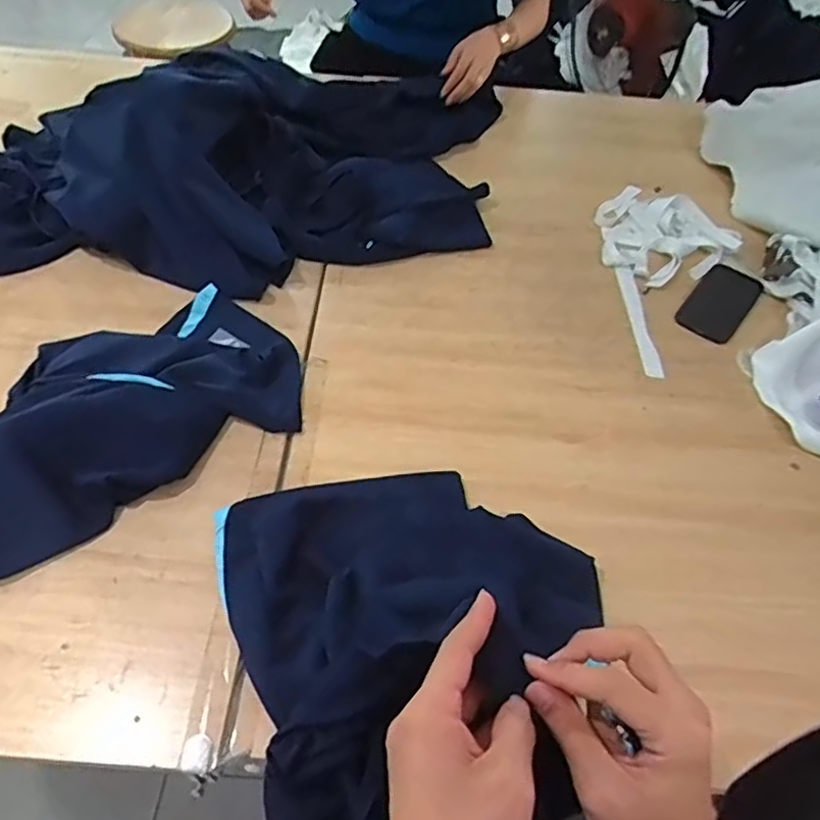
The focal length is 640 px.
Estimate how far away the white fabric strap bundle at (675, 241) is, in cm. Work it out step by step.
Edge pixels: (729, 229), (644, 374)
Real span ≈ 23.8 cm
Span in pixels = √((729 − 644)² + (374 − 229)²) = 168 px
Distance = focal length × real span / span in pixels = 640 × 23.8 / 168 = 90.7 cm
